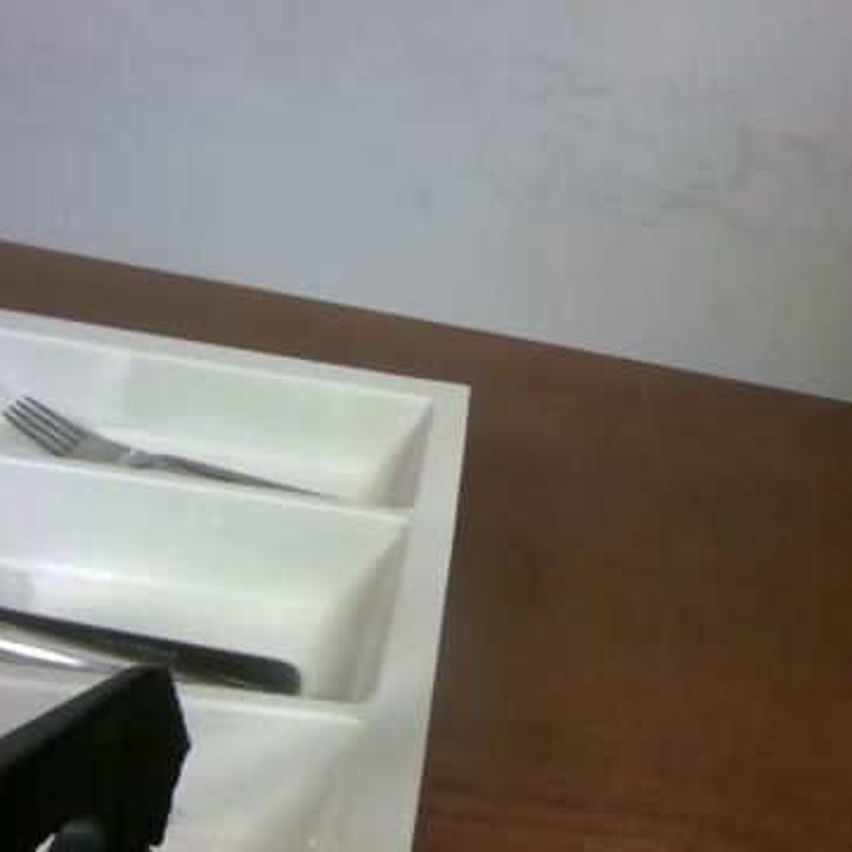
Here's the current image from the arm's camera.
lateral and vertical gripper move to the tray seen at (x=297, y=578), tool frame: left 0.103 metres, then down 0.122 metres
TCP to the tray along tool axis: 0.193 metres
